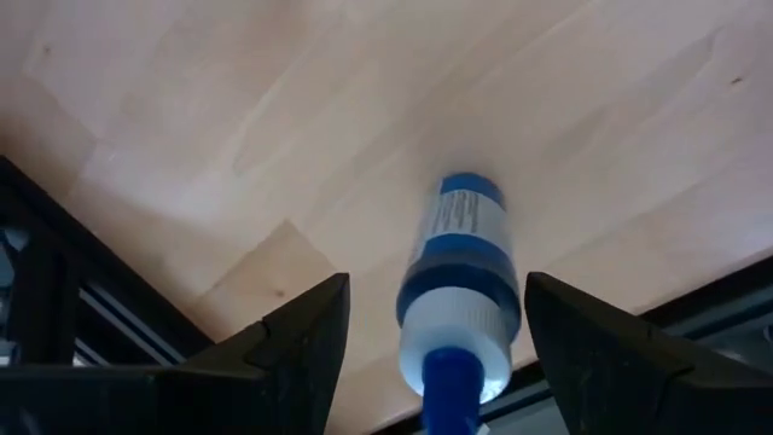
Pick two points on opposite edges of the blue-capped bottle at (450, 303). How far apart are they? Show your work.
True size ≈ 3.3 cm
Endpoints: (397, 303), (518, 303)
Size in the image = 518 - 397 = 121 px
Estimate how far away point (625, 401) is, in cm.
6.6
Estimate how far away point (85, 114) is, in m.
0.200
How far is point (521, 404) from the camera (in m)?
0.220
